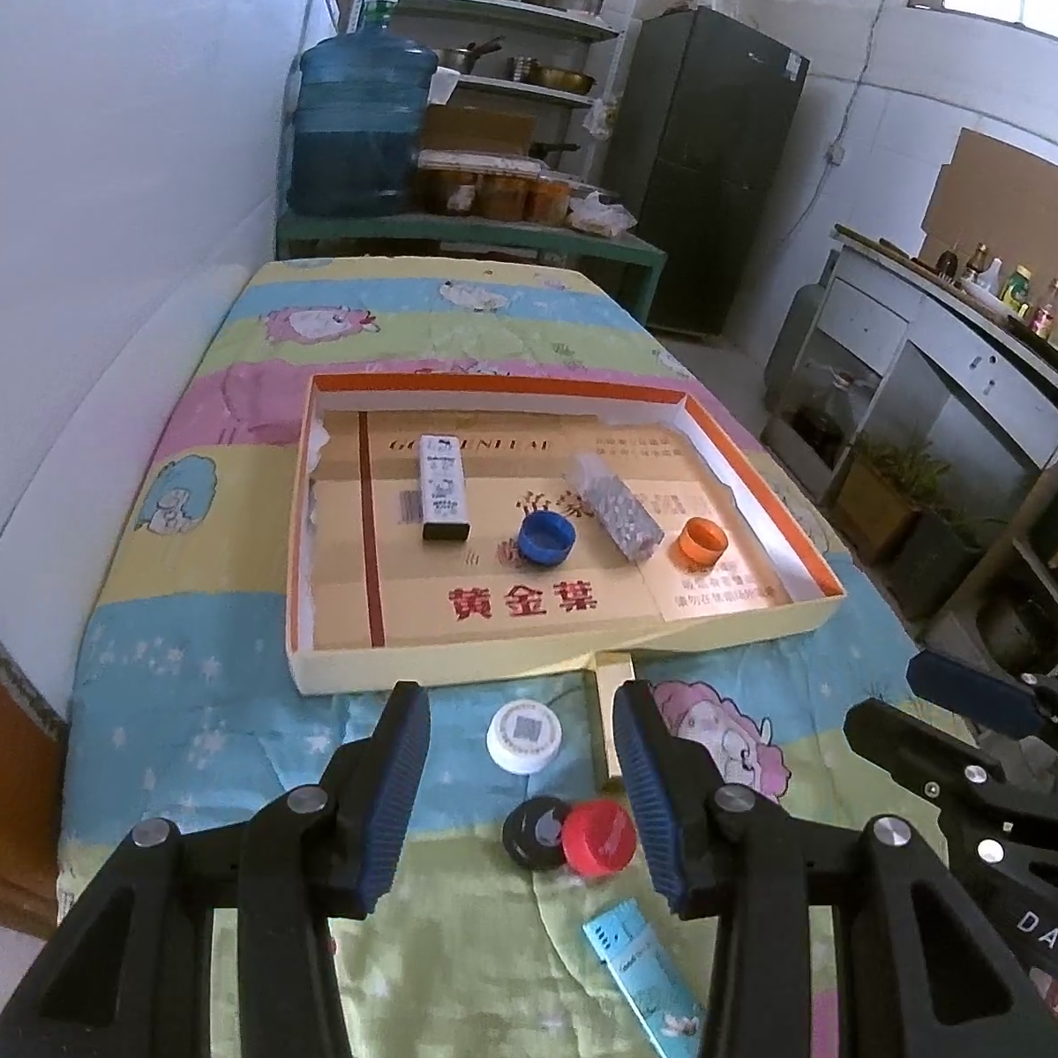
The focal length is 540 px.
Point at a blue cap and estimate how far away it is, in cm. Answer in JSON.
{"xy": [545, 539], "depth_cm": 29.9}
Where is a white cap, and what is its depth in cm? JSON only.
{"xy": [523, 735], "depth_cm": 20.8}
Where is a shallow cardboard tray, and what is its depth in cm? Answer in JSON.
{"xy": [748, 632], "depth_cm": 26.8}
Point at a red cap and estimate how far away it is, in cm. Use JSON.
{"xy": [600, 837], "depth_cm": 17.6}
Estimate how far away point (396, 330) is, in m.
0.482
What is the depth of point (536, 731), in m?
0.211
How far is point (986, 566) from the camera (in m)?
0.912
